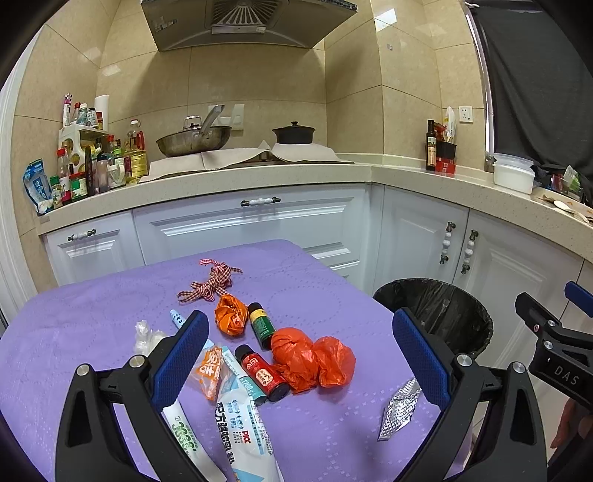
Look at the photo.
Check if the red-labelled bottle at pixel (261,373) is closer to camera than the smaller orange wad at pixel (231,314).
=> yes
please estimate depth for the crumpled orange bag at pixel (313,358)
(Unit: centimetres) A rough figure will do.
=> Looks like 19 centimetres.
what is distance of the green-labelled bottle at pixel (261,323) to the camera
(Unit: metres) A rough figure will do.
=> 0.25 metres.
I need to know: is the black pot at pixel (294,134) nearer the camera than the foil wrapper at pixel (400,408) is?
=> no
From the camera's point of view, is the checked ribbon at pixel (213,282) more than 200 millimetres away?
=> yes
